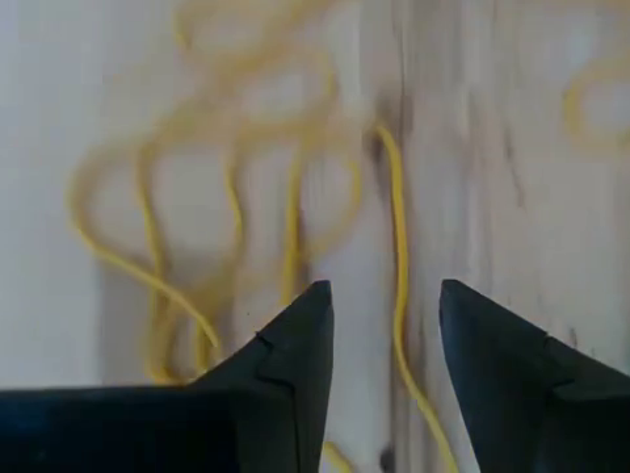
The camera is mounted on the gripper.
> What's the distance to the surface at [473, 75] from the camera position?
roughly 15cm
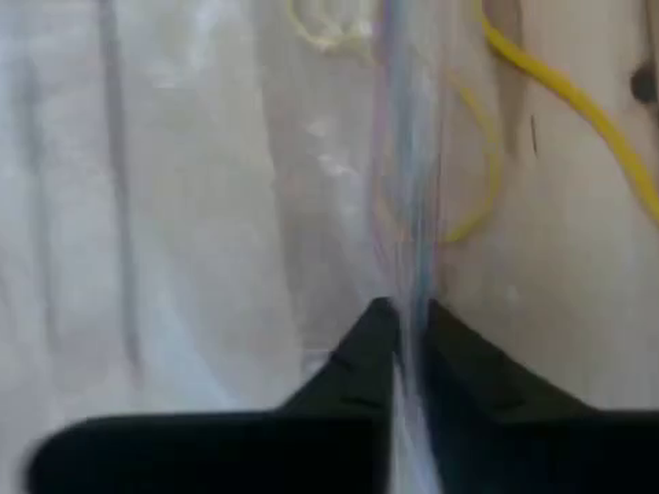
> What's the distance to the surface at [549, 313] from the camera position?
roughly 11cm
